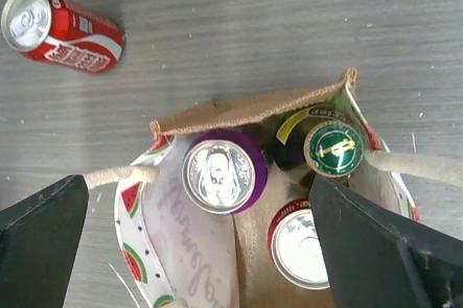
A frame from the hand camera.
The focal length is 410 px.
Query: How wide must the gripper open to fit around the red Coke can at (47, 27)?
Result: 2.3 inches.
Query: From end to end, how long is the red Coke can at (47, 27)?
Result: 4.7 inches.
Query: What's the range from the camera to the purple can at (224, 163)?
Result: 11.5 inches.
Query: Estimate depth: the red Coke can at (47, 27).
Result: 13.5 inches.
